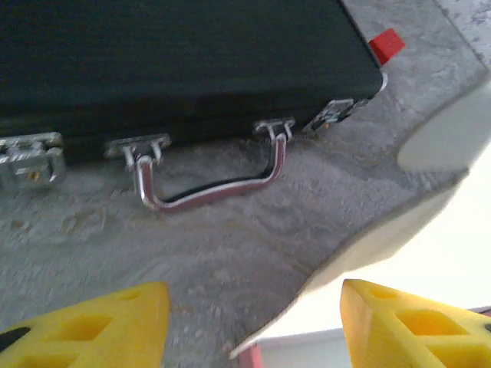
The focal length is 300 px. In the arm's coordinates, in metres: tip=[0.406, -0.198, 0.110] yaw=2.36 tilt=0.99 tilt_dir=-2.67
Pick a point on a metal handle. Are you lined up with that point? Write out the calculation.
Metal handle: pixel (220, 189)
Where the gripper would land if lowered vertically: (184, 315)
Error right in the picture: about 0.014 m
Error up in the picture: about 0.076 m
Picture right, in the arm's axes = (cos(yaw), sin(yaw)) = (cos(2.36), sin(2.36)) = (-0.710, 0.704)
Picture up, in the arm's axes = (-sin(yaw), cos(yaw)) = (-0.704, -0.710)
Move = error right * picture right + error up * picture up = 0.014 * (-0.710, 0.704) + 0.076 * (-0.704, -0.710) = (-0.063, -0.044) m
Goal = tip + move = (0.406, -0.198) + (-0.063, -0.044) = (0.343, -0.242) m
Length of the move = sqrt((-0.063)^2 + (-0.044)^2) = 0.077 m
Lined up (within 0.02 m)? 0.077 >= 0.02, so no
